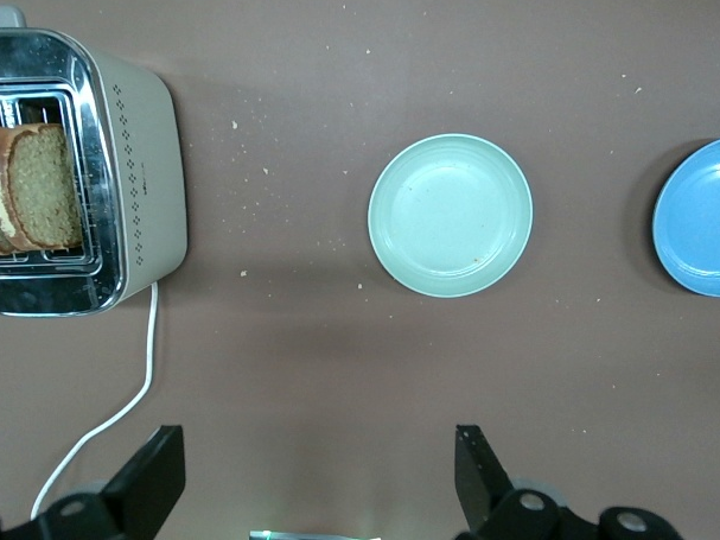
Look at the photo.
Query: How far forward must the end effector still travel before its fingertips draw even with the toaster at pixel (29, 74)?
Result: Around 22.7 cm forward.
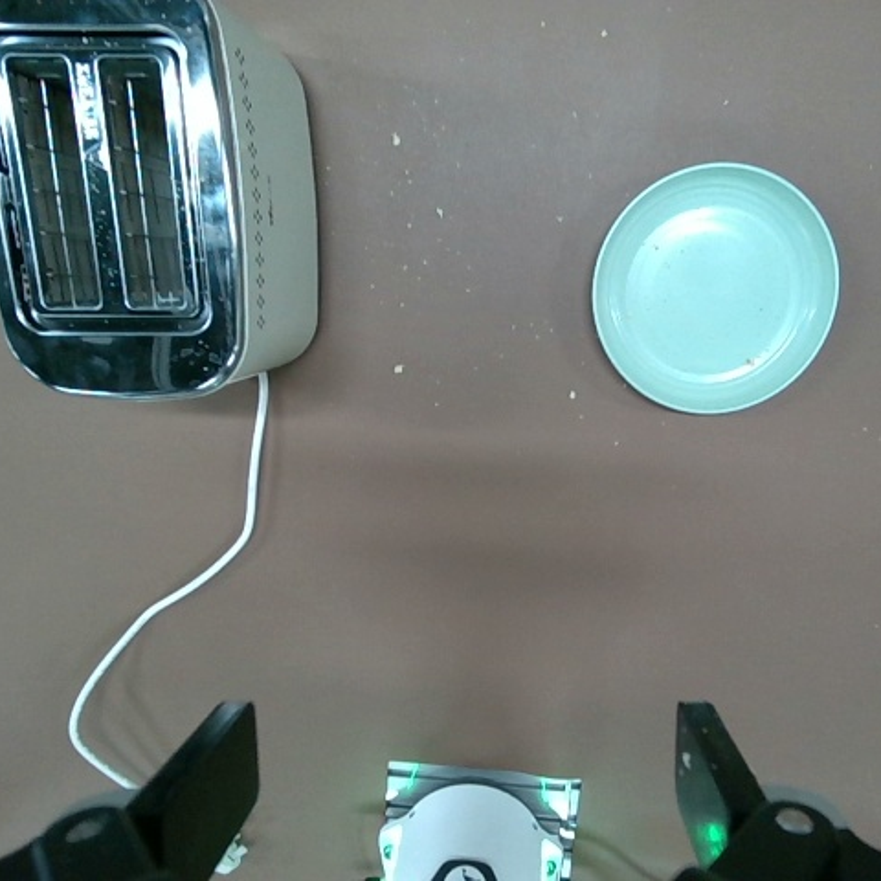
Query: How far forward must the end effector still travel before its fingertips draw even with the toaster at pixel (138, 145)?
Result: Around 27.4 cm forward.
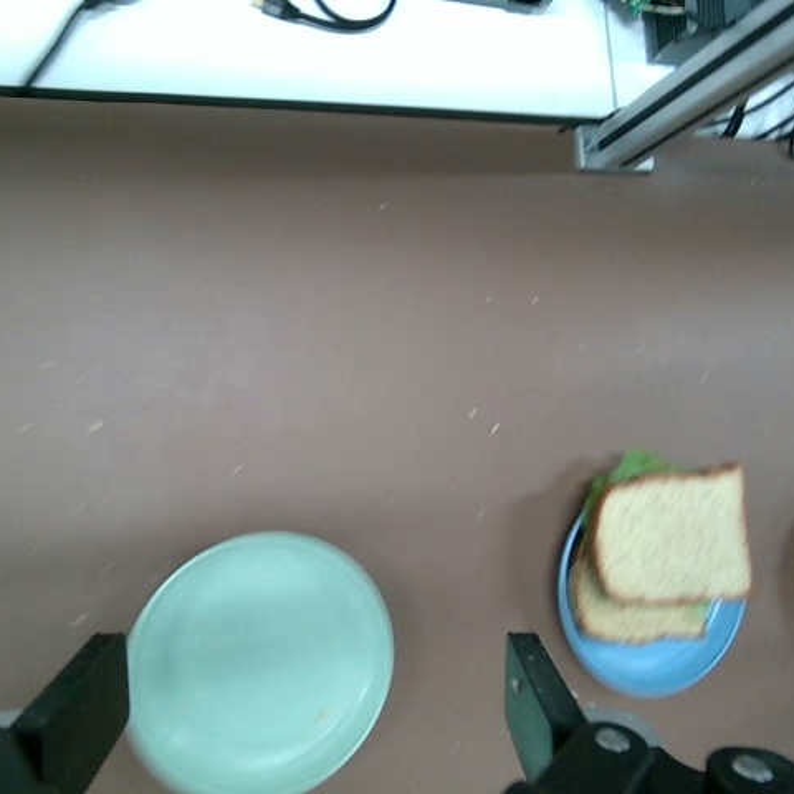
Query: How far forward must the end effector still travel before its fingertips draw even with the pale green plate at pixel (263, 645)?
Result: Around 32.2 cm forward.
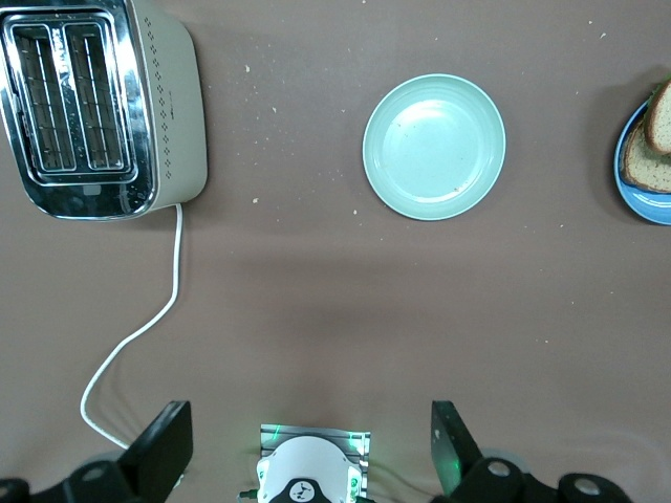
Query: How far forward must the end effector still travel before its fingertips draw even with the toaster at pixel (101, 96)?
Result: Around 28.5 cm forward.
